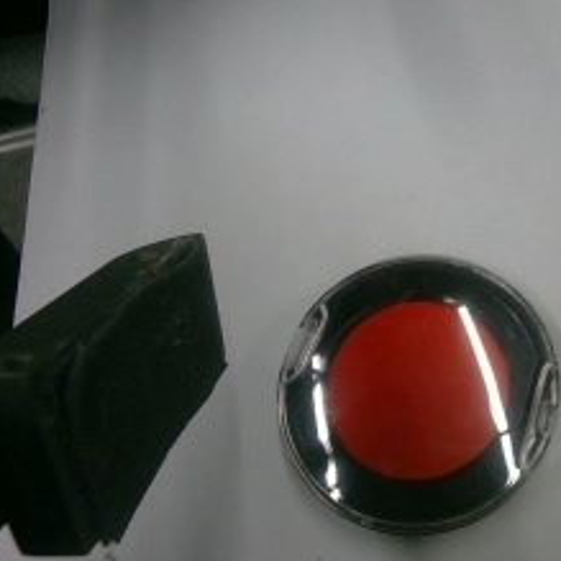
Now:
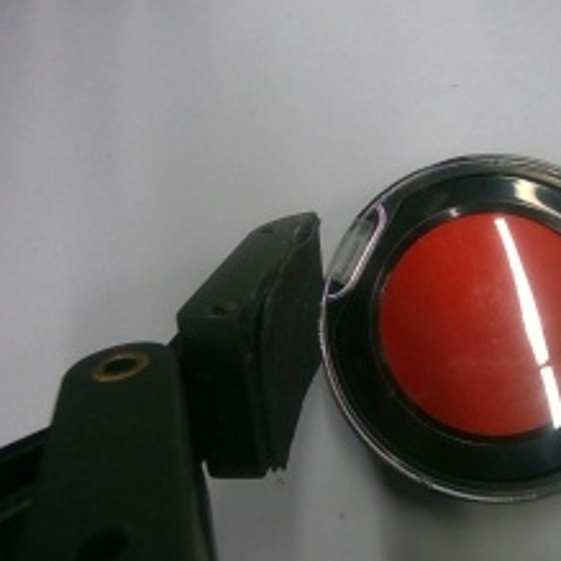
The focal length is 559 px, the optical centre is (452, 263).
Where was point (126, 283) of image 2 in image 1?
hidden
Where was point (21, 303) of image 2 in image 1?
hidden
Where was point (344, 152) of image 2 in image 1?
[322, 255]
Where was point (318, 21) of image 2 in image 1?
[301, 149]
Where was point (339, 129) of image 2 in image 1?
[318, 236]
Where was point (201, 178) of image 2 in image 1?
hidden
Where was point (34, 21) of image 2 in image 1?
[68, 158]
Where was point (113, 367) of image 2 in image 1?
on the gripper
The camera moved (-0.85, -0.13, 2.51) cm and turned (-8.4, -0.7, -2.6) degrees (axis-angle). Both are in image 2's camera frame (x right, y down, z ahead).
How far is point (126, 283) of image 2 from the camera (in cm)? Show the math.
In image 1: hidden, so can't triangulate
Depth ≈ 11.4 cm
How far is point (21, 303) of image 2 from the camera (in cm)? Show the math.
In image 1: hidden, so can't triangulate
Depth ≈ 11.3 cm
